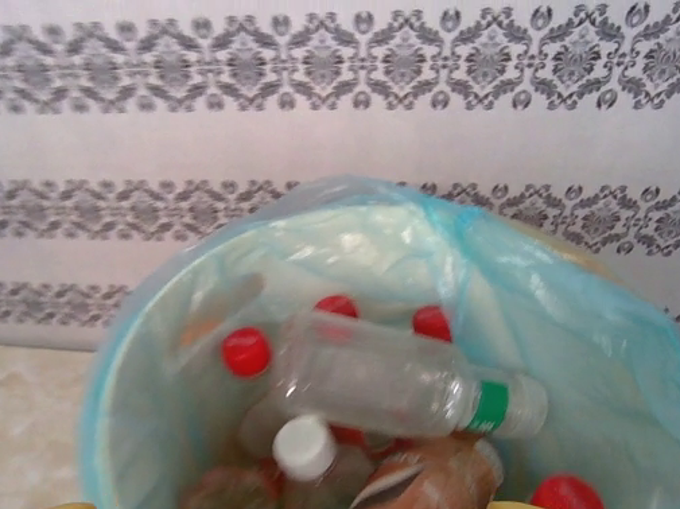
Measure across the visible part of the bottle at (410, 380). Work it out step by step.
Physical size ≈ 5.8 cm
Edge pixels: (397, 435), (422, 337)
Apparent size = √((422 − 397)² + (435 − 337)²) = 101 px
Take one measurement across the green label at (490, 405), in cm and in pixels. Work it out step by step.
Physical size ≈ 3.0 cm
Edge pixels: (482, 431), (498, 383)
Apparent size = √((498 − 482)² + (431 − 383)²) = 51 px
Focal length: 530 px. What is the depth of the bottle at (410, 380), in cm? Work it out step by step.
Depth = focal length × physical size ÷ apparent size = 530 × 5.8 ÷ 101 = 30.4 cm
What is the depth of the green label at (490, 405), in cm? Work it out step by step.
Depth = focal length × physical size ÷ apparent size = 530 × 3.0 ÷ 51 = 31.2 cm
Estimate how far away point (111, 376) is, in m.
0.248
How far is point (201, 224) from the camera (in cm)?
52.0
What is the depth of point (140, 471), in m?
0.232
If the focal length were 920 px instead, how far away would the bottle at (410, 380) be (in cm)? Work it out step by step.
Depth = focal length × physical size ÷ apparent size = 920 × 5.8 ÷ 101 = 52.8 cm
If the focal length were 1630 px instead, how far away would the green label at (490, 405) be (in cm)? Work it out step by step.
Depth = focal length × physical size ÷ apparent size = 1630 × 3.0 ÷ 51 = 95.9 cm
